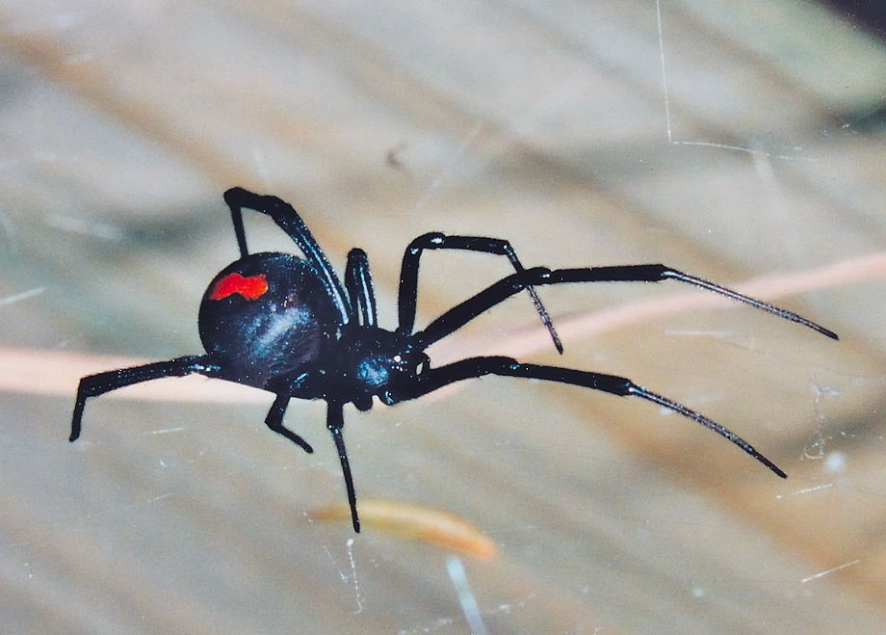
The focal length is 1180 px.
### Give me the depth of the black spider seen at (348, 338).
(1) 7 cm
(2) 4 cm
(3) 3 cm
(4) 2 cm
(1)

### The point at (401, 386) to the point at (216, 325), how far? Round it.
1 cm.

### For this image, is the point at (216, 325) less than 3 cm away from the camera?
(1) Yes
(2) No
(2)

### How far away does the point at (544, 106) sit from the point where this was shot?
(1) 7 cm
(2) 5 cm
(1)

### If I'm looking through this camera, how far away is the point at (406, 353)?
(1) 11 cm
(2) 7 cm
(2)

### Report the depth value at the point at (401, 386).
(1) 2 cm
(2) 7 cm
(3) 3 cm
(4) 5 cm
(2)

